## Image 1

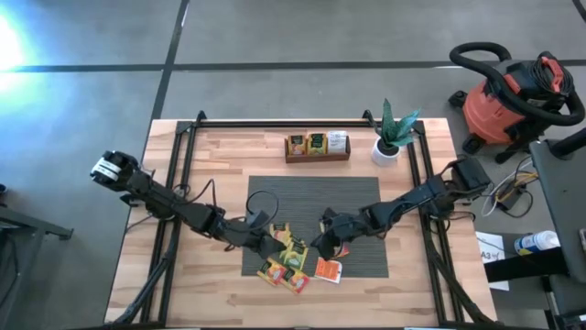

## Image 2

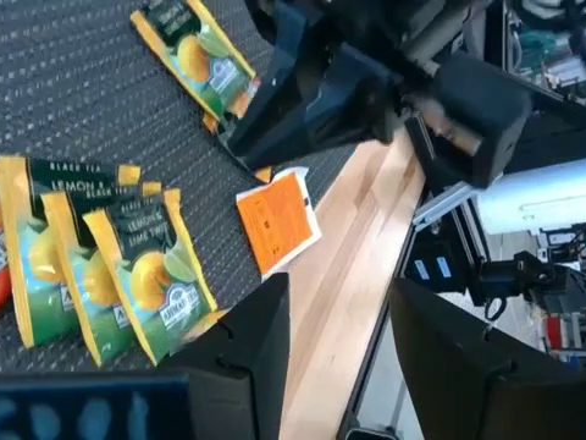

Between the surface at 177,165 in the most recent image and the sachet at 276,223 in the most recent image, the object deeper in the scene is the sachet at 276,223 in the most recent image.
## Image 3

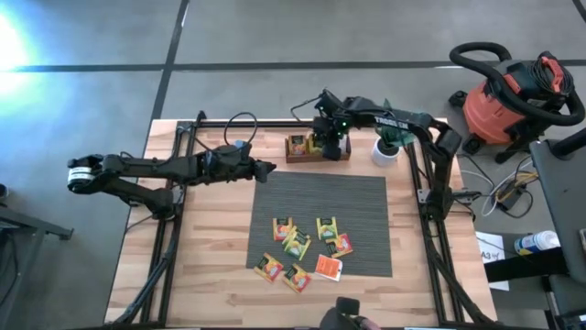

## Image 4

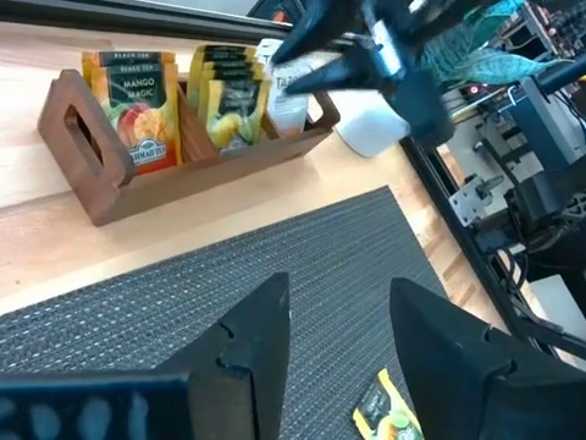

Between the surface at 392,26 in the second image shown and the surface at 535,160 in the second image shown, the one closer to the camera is the surface at 392,26 in the second image shown.
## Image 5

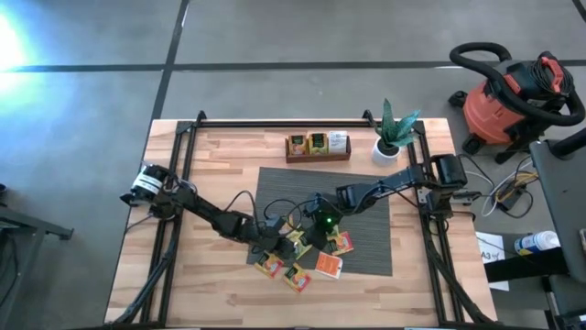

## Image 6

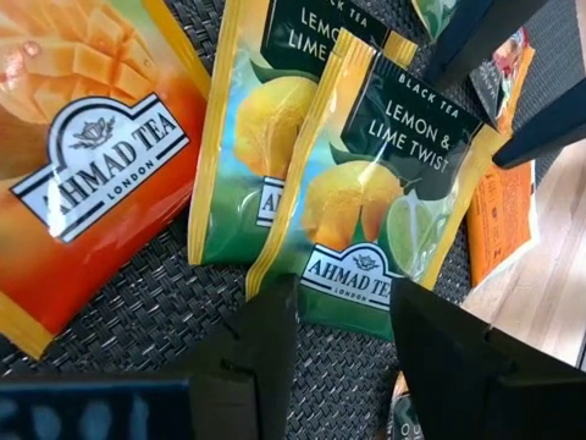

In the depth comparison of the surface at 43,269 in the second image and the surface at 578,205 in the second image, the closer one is the surface at 43,269 in the second image.
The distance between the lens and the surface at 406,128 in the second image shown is 56 centimetres.
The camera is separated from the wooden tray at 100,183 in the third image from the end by 24 centimetres.
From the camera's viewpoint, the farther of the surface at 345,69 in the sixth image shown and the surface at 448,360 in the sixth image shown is the surface at 345,69 in the sixth image shown.
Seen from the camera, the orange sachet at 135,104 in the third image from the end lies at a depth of 26 centimetres.
